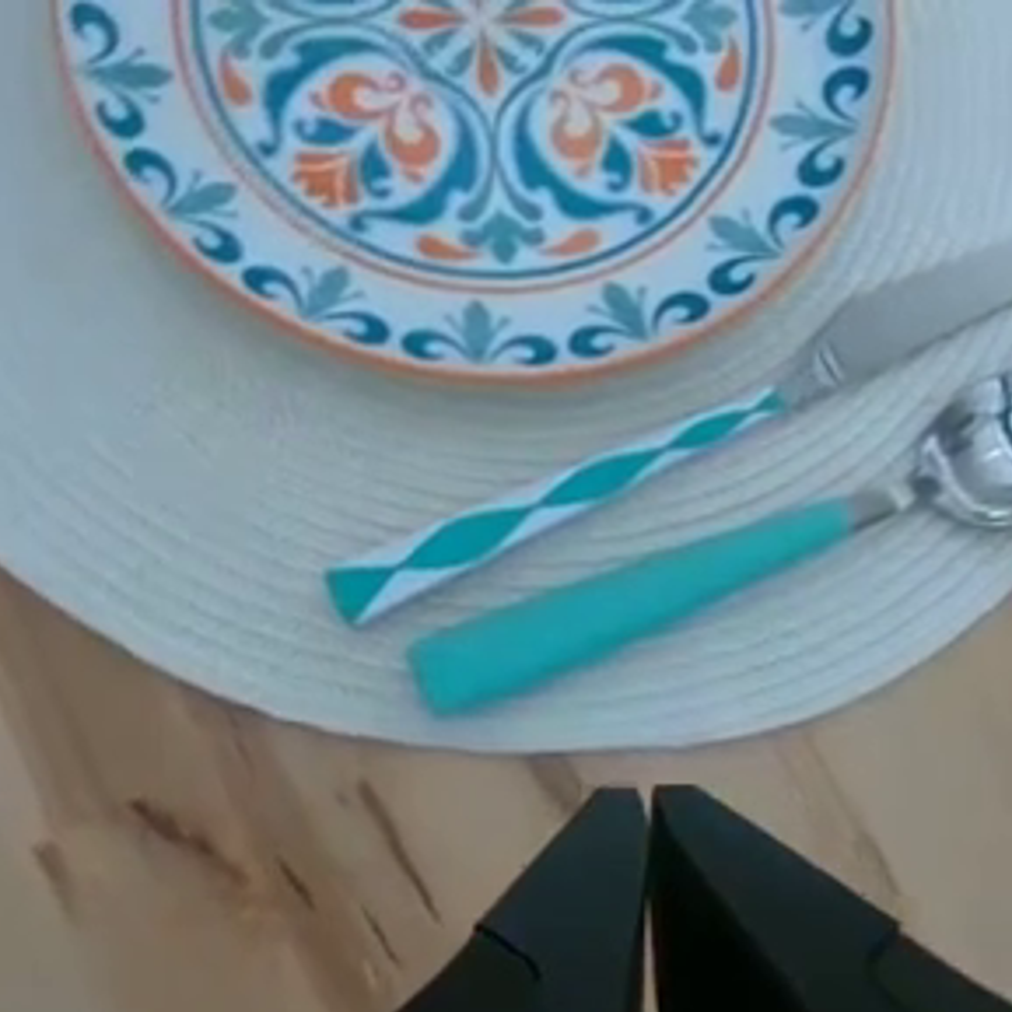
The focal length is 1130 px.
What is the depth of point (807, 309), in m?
0.288
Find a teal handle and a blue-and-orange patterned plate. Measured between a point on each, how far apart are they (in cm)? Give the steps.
Teal handle: pixel (491, 660), depth: about 25.2 cm
Blue-and-orange patterned plate: pixel (506, 187), depth: about 27.6 cm
Difference in the image plane: about 11.6 cm
Depth difference = 27.6 - 25.2 = 2.4 cm
Straight-line distance = sqrt(difference in the image plane^2 + depth difference^2) = sqrt(11.6^2 + 2.4^2) = 11.8 cm
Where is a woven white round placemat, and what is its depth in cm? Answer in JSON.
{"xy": [162, 456], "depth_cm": 26.1}
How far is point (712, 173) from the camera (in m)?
0.282
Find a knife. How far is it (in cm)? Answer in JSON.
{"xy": [912, 313], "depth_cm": 28.9}
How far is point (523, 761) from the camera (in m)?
0.264
